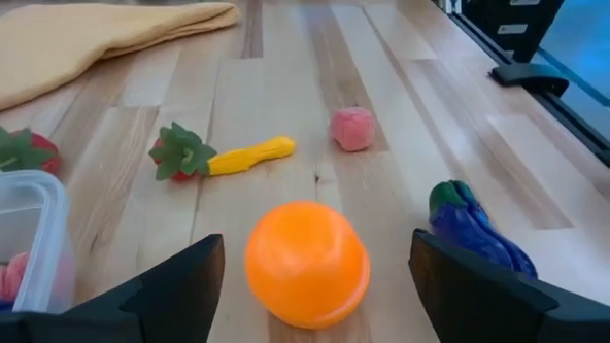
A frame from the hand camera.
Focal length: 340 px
Determine which of the orange near (306, 253) and the small strawberry near (25, 150) is farther from the gripper's fingertips and name it. Format: JSON
=> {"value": "small strawberry"}
Could you check whether the cloth near (25, 53) is right or left of the gripper in this image? Format: JSON
=> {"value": "left"}
From the cloth near (25, 53), which vertical direction in the image leads to the orange near (306, 253)? Say up or down. Format: JSON
=> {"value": "down"}
Judging by depth from the camera, is the small strawberry near (25, 150) farther or closer than the cloth near (25, 53)? Format: JSON
=> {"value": "closer"}
